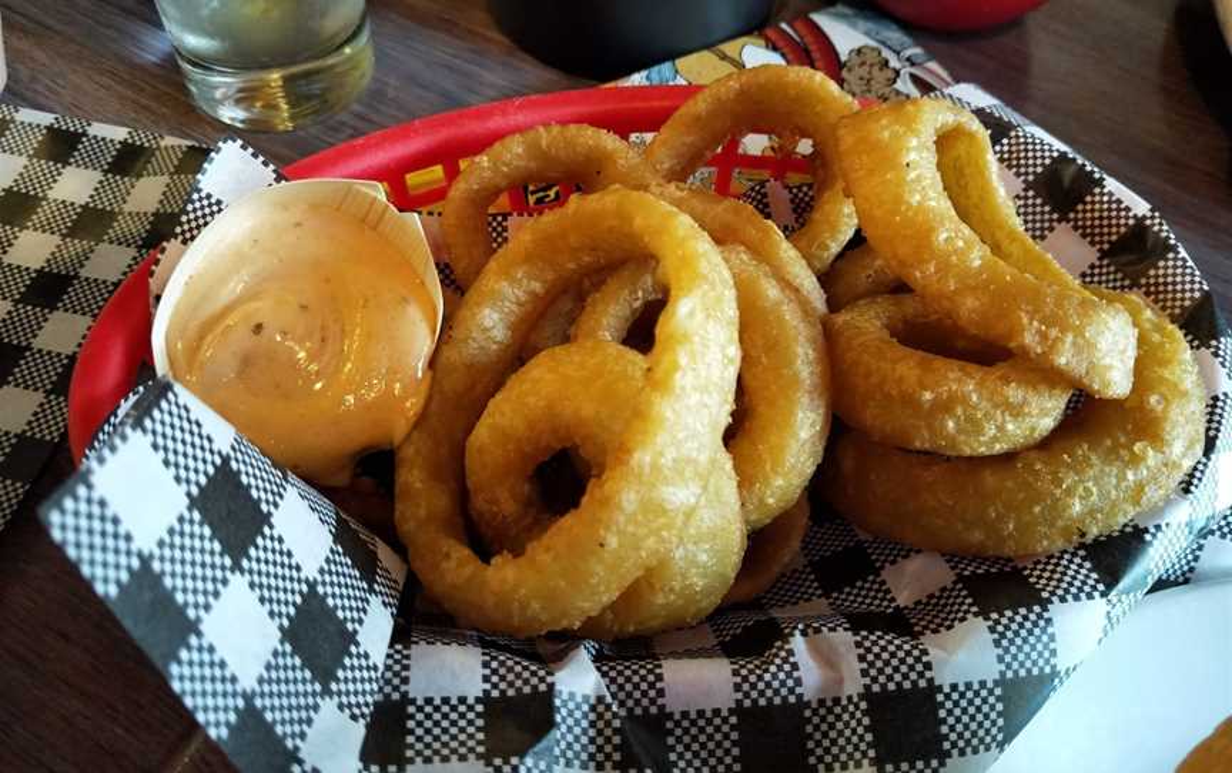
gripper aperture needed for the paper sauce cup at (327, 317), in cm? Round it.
It measures about 6 cm.
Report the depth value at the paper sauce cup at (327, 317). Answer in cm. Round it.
The paper sauce cup at (327, 317) sits about 33 cm away.
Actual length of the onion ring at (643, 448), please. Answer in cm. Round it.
That's around 9 cm.
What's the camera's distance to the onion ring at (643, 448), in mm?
Maybe 280 mm.
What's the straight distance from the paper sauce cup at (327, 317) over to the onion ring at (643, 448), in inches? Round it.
About 3 in apart.
